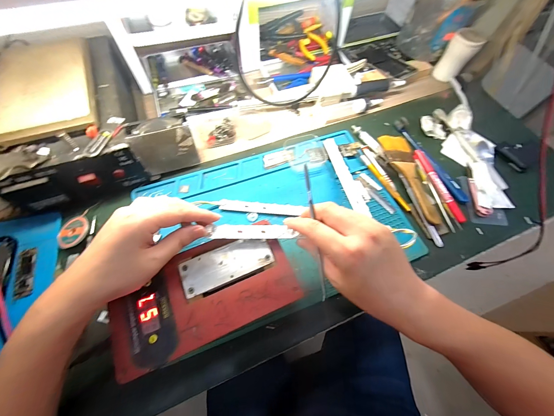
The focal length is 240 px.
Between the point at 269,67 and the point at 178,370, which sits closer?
the point at 178,370

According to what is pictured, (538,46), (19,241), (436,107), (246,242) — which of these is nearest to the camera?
(246,242)

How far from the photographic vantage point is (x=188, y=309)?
247 mm

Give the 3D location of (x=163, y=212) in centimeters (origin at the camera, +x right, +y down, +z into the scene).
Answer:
(-10.8, 0.4, 22.7)

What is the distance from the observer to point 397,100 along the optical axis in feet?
1.642

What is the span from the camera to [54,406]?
0.211 metres

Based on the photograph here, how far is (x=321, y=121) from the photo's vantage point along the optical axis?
1.492 ft

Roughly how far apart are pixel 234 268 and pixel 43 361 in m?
0.168

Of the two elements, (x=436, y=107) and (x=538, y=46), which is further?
(x=436, y=107)

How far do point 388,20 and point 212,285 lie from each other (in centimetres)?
75.7

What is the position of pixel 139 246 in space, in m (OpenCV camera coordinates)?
(-0.126, 0.035, 0.219)

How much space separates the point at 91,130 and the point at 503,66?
2.229 ft

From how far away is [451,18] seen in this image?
0.440m

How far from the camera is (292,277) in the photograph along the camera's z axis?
0.870 feet

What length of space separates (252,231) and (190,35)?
38.8 centimetres

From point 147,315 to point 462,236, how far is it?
16.90 inches

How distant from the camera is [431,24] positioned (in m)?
0.461

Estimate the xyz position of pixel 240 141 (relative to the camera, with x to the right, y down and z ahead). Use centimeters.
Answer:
(-6.5, -11.9, 42.6)

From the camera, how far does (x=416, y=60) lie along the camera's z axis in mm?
520

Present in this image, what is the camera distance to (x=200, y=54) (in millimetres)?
505

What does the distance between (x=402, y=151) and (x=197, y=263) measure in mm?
369

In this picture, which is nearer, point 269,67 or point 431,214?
point 431,214

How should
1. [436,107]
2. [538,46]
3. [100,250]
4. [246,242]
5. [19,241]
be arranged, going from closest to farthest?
[100,250]
[246,242]
[19,241]
[538,46]
[436,107]
